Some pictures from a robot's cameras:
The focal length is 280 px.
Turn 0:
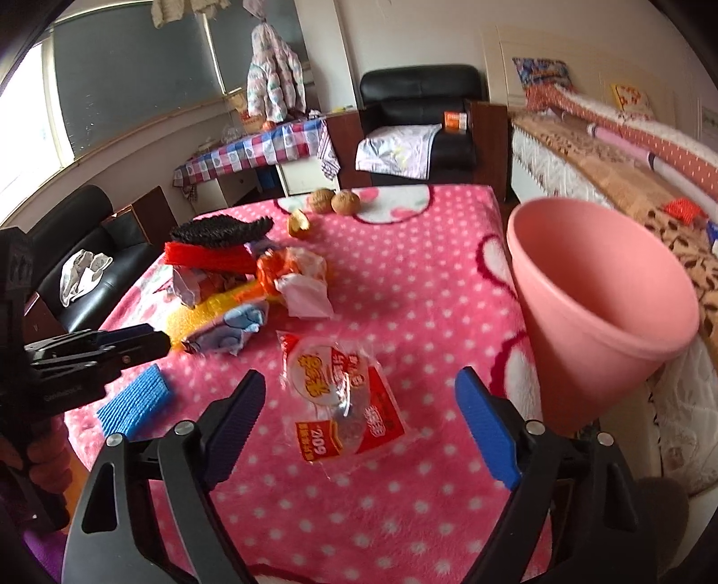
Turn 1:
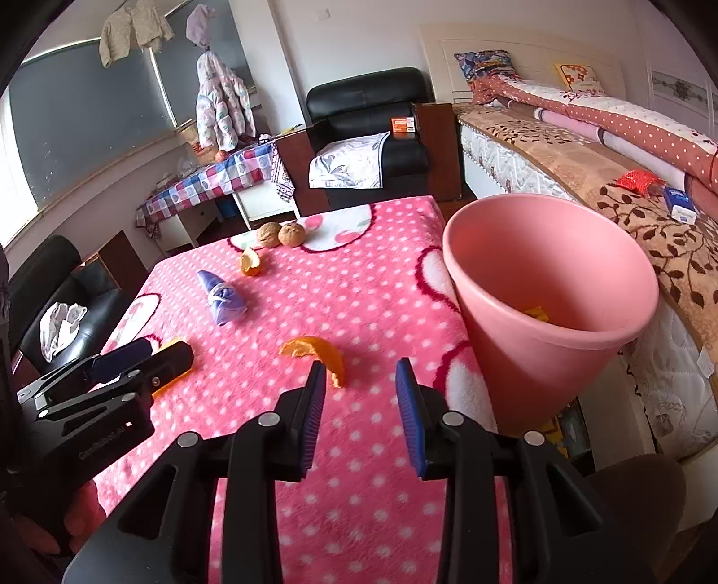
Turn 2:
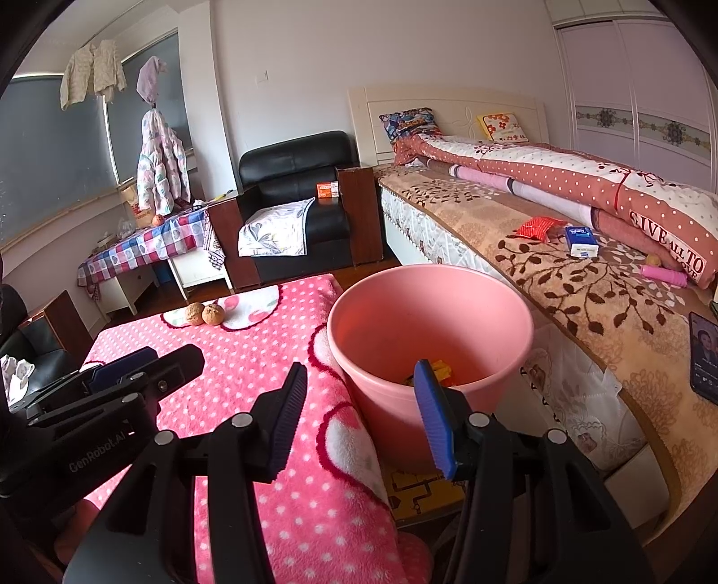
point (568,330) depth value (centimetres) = 29.3
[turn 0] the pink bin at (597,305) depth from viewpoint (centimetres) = 27.7
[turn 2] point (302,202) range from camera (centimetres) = 155.4
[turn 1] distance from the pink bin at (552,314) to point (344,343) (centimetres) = 31.9
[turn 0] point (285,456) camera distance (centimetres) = 14.0
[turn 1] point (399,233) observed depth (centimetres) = 31.6
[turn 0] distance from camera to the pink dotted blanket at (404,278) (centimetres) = 24.1
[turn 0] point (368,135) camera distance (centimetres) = 128.0
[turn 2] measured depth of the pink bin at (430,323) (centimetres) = 40.5
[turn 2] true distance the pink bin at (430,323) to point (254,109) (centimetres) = 206.8
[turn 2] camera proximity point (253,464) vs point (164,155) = point (253,464)
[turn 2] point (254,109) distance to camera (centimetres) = 159.9
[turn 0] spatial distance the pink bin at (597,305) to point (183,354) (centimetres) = 50.0
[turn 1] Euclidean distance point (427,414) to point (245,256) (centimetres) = 33.8
